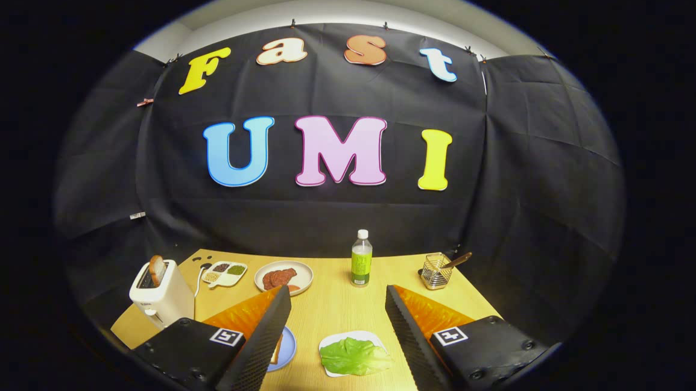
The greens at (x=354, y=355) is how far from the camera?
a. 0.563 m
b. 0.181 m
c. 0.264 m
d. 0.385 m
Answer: c
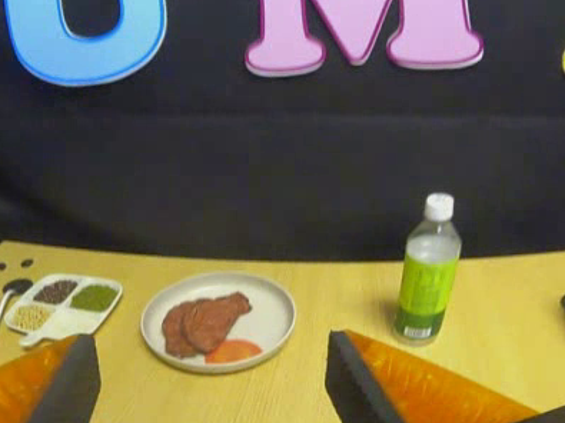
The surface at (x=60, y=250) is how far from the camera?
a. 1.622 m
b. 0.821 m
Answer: b
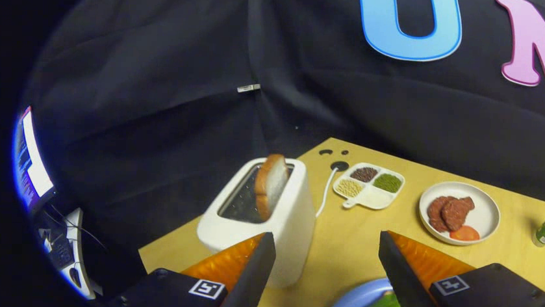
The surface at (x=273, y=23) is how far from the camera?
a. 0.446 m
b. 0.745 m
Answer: b
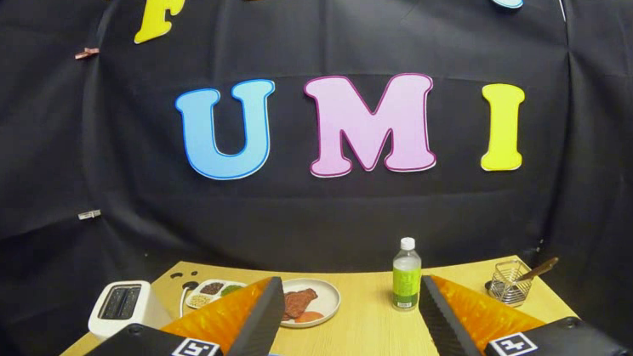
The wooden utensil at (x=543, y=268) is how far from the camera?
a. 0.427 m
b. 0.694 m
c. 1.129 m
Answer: a
